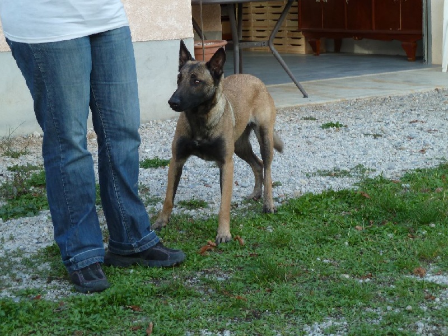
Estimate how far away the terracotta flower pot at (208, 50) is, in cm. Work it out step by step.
Edge pixels: (193, 49), (225, 49)
Real size ≈ 37.0 cm
Size in pixels = 225 − 193 = 32 px
Focal length ≈ 630 px
Depth = focal length × real size ÷ size in pixels = 630 × 37.0 ÷ 32 = 728.4 cm
